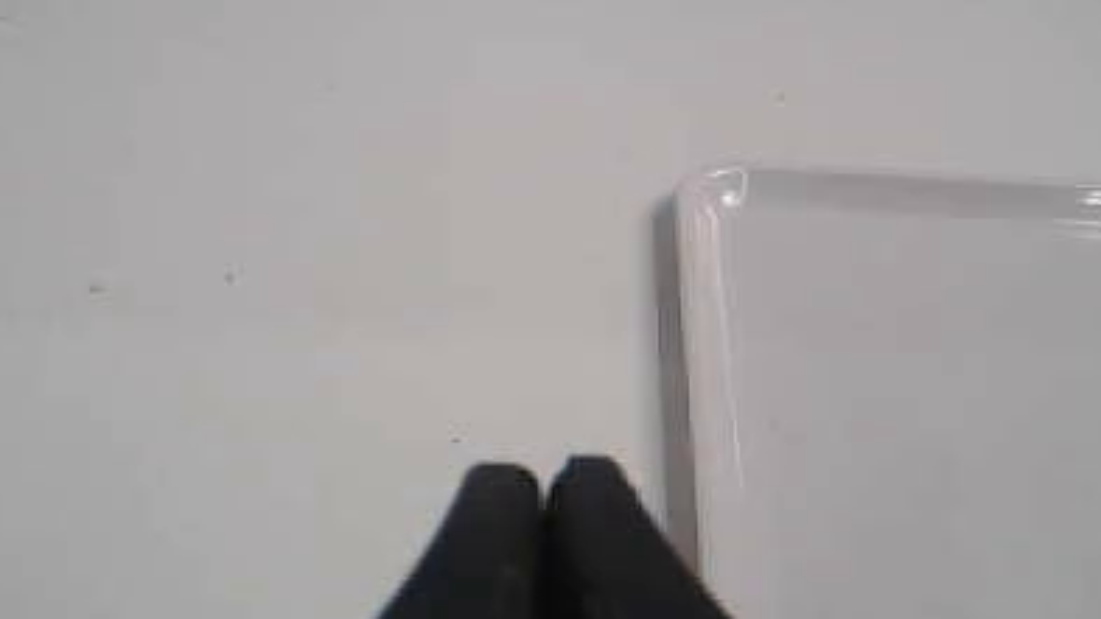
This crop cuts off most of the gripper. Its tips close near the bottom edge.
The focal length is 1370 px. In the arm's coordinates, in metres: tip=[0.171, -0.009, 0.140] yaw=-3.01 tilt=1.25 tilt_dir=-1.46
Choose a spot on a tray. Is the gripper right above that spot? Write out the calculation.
Tray: at (710, 362)
Where the gripper would land: below the image
Error right in the image ~ 0.062 m
Error up in the image ~ 0.236 m
Image right, in the arm's axes = (cos(yaw), sin(yaw)) = (cos(-3.01), sin(-3.01)) = (-0.991, -0.131)
Image up, in the arm's axes = (-sin(yaw), cos(yaw)) = (0.131, -0.991)
Move = error right * image right + error up * image up = 0.062 * (-0.991, -0.131) + 0.236 * (0.131, -0.991) = (-0.031, -0.242) m
Goal = tip + move = (0.171, -0.009) + (-0.031, -0.242) = (0.140, -0.251) m
Distance to move = sqrt((-0.031)**2 + (-0.242)**2) = 0.244 m
Lined up (within 0.02 m)? 0.244 >= 0.02, so no
